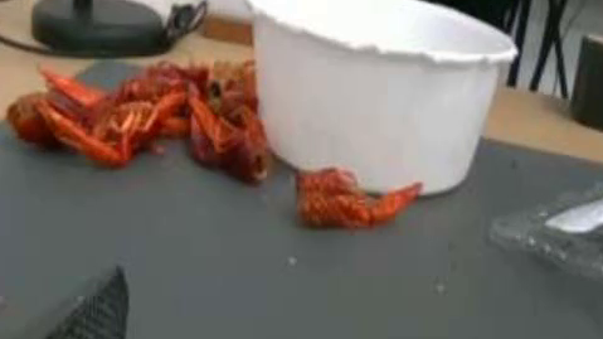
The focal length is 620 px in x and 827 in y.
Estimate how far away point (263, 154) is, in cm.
45.0
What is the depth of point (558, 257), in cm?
40.1
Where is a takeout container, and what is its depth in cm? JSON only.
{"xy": [375, 81], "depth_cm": 42.3}
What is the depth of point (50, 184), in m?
0.40
